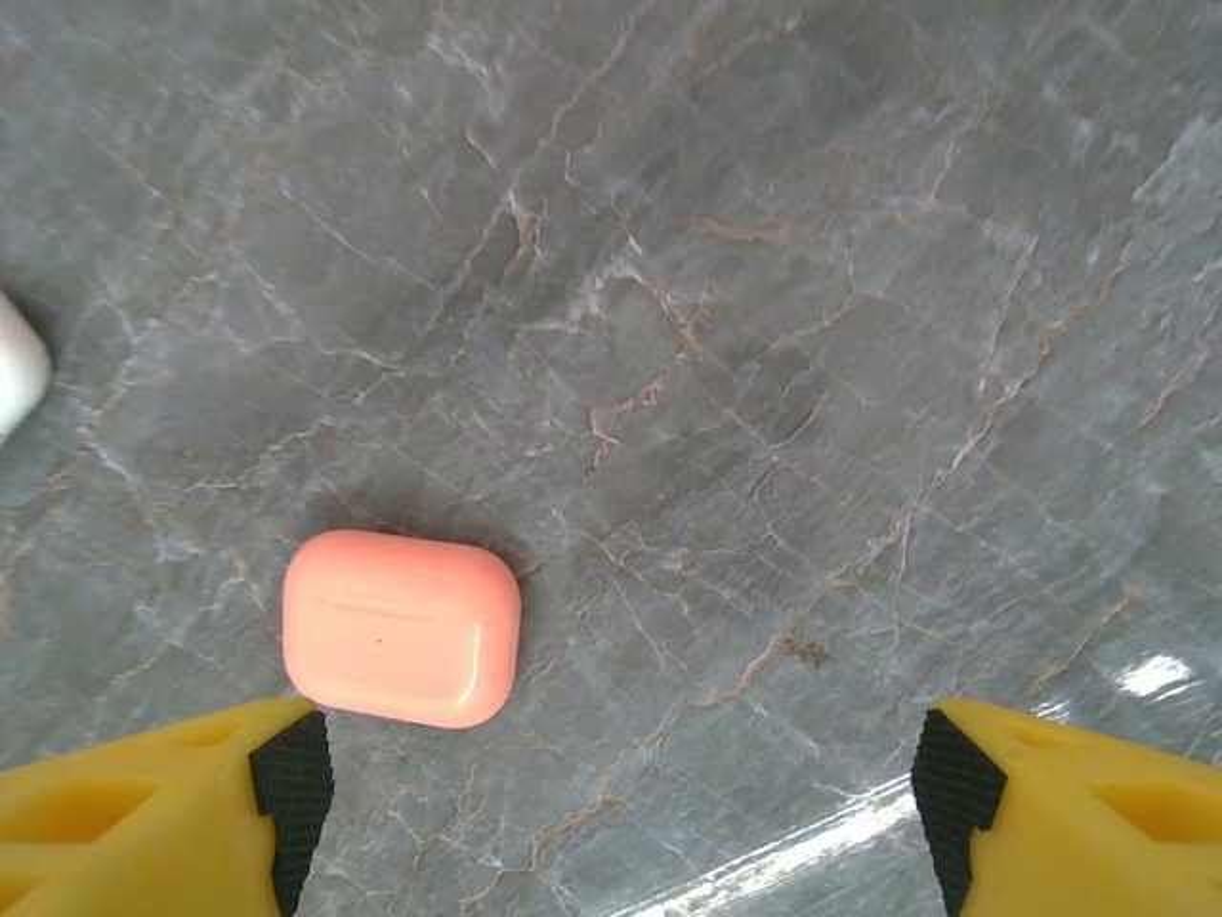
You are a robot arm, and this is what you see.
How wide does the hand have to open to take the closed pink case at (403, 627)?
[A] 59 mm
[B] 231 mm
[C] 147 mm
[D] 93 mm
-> A
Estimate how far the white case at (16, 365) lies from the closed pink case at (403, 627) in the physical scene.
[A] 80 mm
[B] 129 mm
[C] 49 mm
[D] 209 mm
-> B
